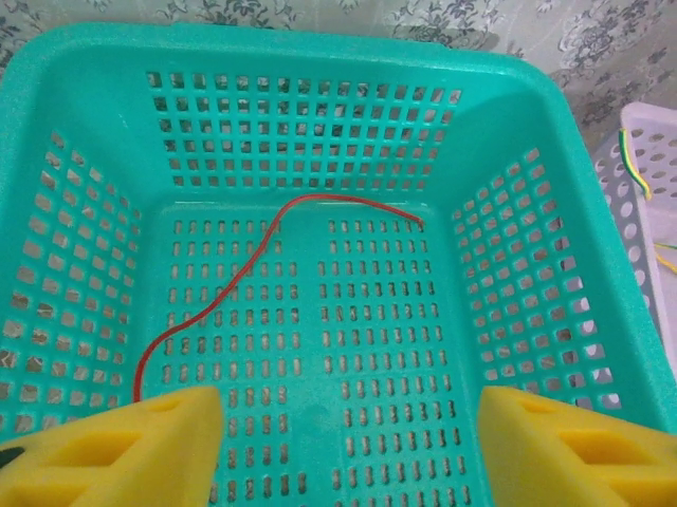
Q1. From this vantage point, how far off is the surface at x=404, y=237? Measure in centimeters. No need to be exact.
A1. about 29 centimeters

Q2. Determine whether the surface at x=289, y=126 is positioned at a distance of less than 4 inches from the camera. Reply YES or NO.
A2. NO

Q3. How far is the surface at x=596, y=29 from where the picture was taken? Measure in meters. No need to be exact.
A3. about 0.26 meters

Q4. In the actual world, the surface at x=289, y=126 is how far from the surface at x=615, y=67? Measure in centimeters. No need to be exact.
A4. about 24 centimeters

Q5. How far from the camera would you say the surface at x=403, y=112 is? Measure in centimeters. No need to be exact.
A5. about 24 centimeters

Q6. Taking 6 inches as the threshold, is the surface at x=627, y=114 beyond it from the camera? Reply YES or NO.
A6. YES

